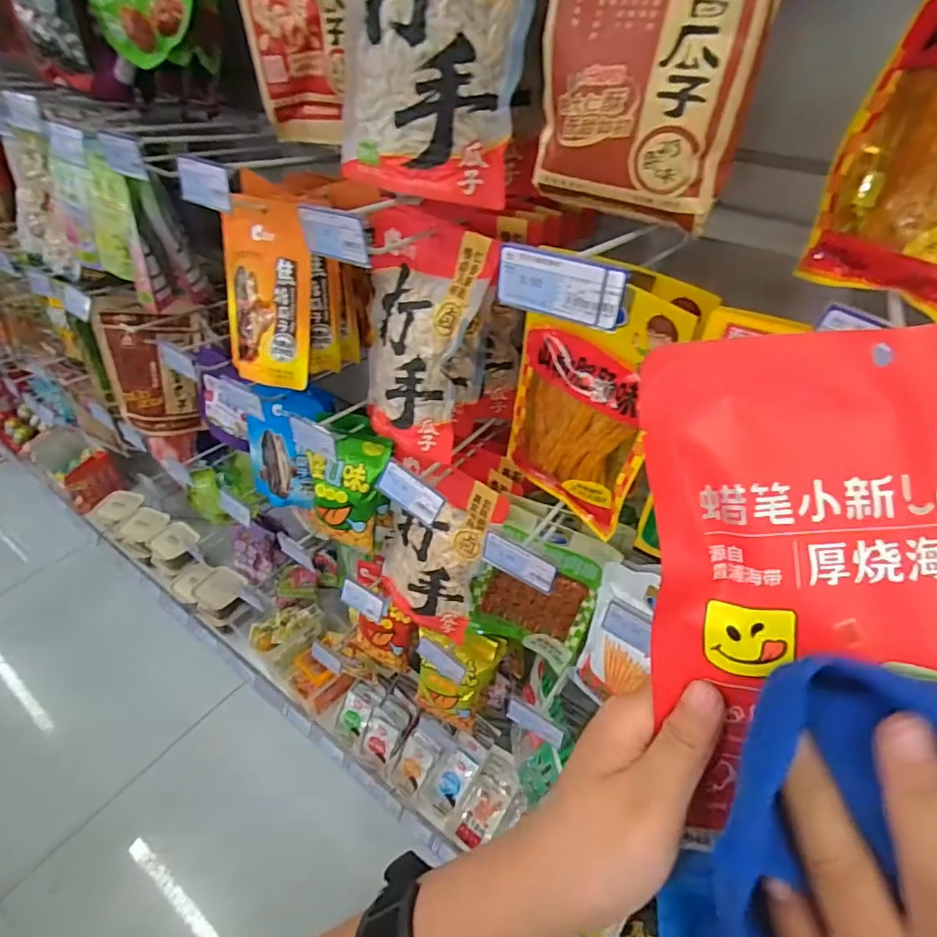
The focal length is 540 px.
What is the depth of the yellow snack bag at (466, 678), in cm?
84.4
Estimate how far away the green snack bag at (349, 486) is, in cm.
76.9
